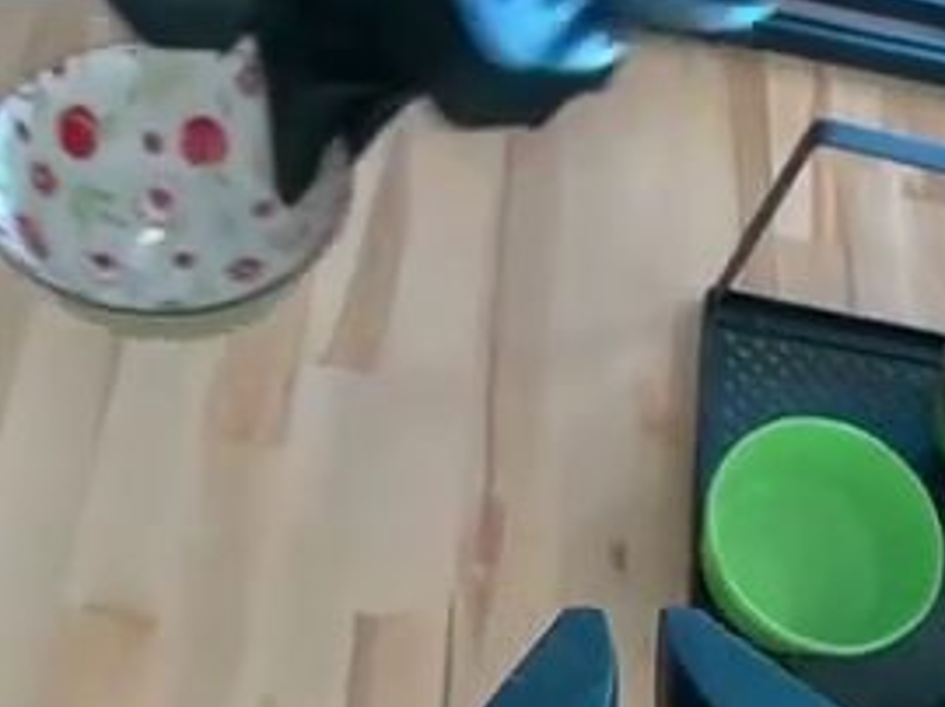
From the image, the width of the green mini bowl at pixel [824, 537] is estimated at 115 mm.
The distance from the camera to the green mini bowl at pixel [824, 537] comes out to 595 mm.
